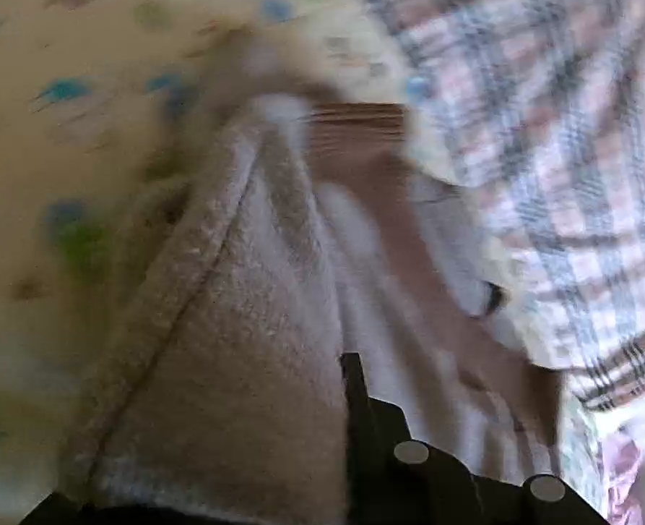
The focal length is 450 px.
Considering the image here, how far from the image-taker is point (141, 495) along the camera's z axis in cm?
6.3

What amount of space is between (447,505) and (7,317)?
13.0cm

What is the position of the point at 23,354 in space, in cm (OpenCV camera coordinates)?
(-9.2, 2.9, 11.3)

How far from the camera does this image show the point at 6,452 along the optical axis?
9.5cm

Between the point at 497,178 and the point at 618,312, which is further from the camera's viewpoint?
the point at 618,312

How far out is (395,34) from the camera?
0.394 metres

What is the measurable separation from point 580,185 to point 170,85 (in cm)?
47.7

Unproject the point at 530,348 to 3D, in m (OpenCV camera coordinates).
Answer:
(0.262, 0.110, 0.512)

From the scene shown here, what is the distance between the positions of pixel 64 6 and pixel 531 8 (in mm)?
396

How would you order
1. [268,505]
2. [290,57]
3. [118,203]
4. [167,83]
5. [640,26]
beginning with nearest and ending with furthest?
1. [268,505]
2. [118,203]
3. [167,83]
4. [290,57]
5. [640,26]

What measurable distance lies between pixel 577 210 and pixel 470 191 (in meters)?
0.153

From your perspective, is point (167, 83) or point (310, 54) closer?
point (167, 83)

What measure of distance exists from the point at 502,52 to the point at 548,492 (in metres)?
0.430

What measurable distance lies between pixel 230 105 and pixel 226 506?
0.213 meters

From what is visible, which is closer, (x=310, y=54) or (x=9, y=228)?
(x=9, y=228)

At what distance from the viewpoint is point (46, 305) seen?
0.126 meters

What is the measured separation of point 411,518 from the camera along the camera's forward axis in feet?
0.231

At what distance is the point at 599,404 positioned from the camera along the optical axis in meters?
0.723

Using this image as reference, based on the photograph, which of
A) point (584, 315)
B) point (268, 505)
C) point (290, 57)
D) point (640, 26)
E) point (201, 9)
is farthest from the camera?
point (584, 315)

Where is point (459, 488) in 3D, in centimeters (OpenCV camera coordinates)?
(2.5, 4.1, 7.2)

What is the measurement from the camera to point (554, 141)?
44.3 centimetres

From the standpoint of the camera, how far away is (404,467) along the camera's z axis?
0.080 m

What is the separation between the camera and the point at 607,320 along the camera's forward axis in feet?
2.033
